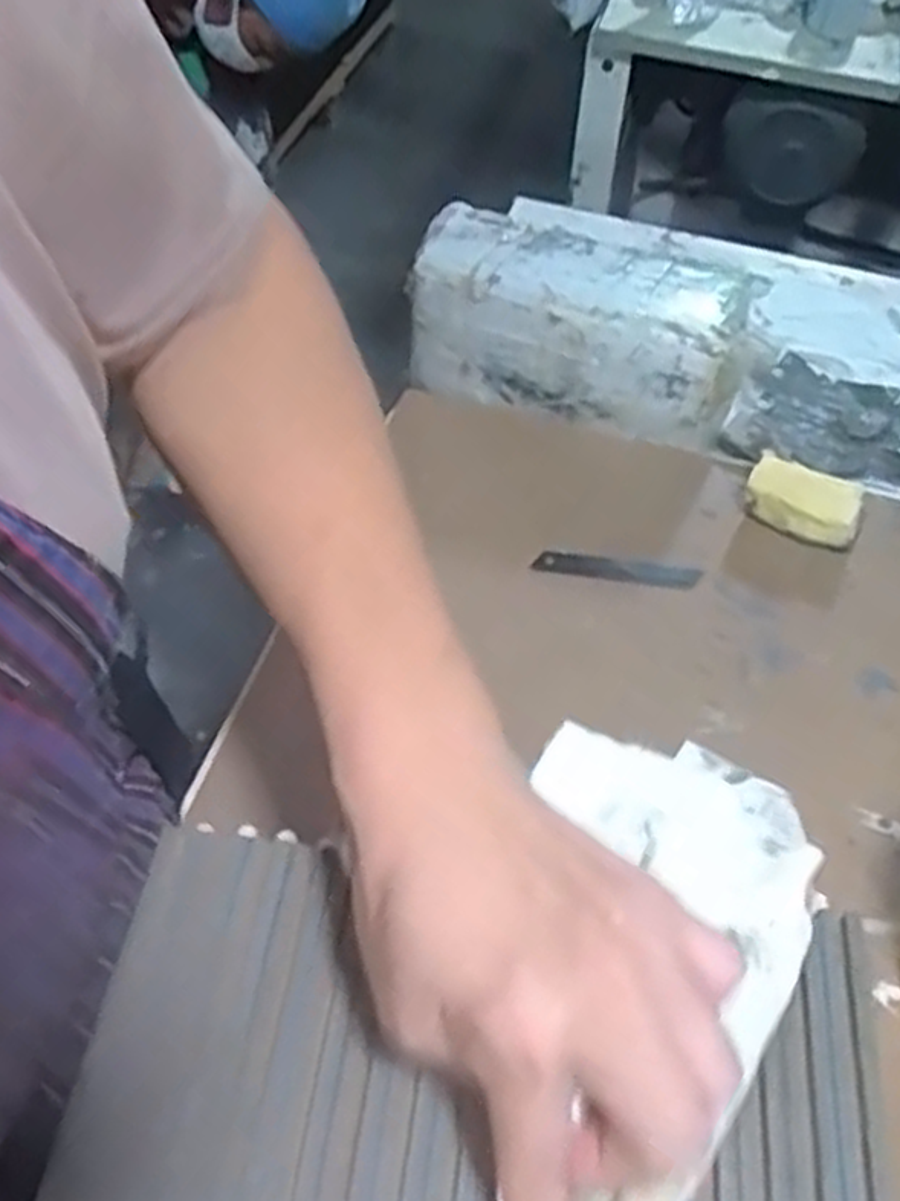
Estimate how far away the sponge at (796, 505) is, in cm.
66.2
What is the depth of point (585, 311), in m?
0.68
